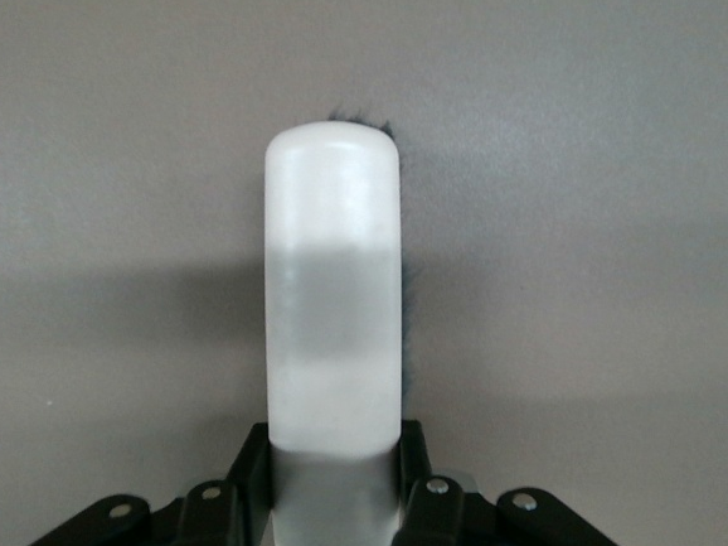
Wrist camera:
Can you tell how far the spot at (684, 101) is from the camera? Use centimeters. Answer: 16.8 cm.
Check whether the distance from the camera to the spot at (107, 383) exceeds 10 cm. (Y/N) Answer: Y.
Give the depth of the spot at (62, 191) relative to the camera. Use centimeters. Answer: 18.5 cm.
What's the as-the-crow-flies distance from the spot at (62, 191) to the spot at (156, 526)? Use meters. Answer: 0.134 m.
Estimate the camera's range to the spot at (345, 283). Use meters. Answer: 0.135 m.
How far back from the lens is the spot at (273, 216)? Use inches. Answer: 5.5 in.
